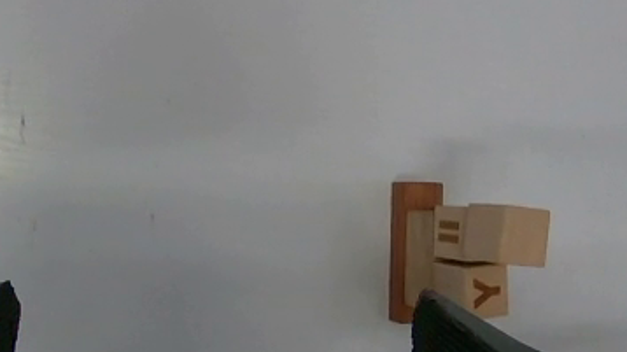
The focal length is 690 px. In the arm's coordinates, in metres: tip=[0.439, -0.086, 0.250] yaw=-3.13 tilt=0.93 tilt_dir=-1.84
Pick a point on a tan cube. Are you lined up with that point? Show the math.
Tan cube: at (475, 288)
Where the gripper would land if it went straight down: (80, 245)
Gap right in the image ~ 0.203 m
Gap up in the image ~ -0.021 m
Image right, in the arm's axes = (cos(yaw), sin(yaw)) = (cos(-3.13), sin(-3.13)) = (-1.000, -0.012)
Image up, in the arm's axes = (-sin(yaw), cos(yaw)) = (0.012, -1.000)
Move = gap right * image right + gap up * image up = 0.203 * (-1.000, -0.012) + (-0.021) * (0.012, -1.000) = (-0.203, 0.019) m
New position = tip + move = (0.439, -0.086) + (-0.203, 0.019) = (0.236, -0.067) m
Distance to move = sqrt((-0.203)**2 + 0.019**2) = 0.204 m
Lined up (within 0.02 m)? 0.204 >= 0.02, so no
